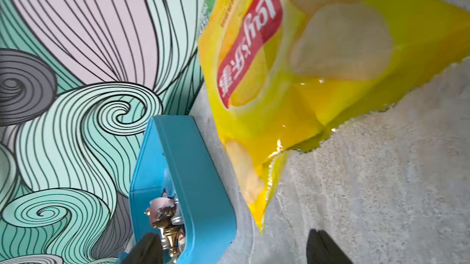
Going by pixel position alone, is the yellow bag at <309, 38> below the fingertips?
No

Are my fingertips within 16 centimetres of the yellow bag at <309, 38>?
Yes

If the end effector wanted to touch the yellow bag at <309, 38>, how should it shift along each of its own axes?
3.9 centimetres right / 5.9 centimetres up / 6.3 centimetres forward

